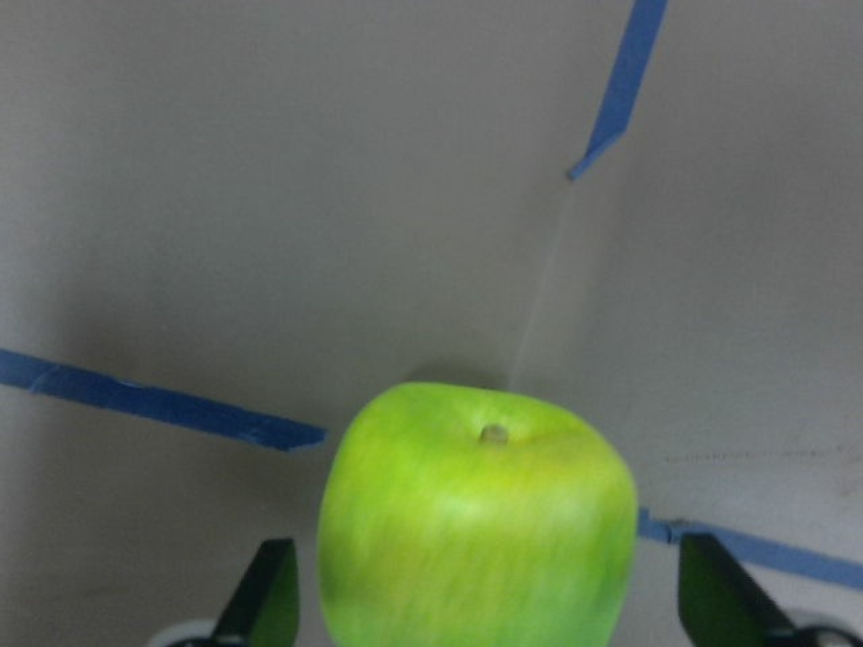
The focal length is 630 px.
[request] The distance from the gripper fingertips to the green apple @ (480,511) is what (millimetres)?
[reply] 27
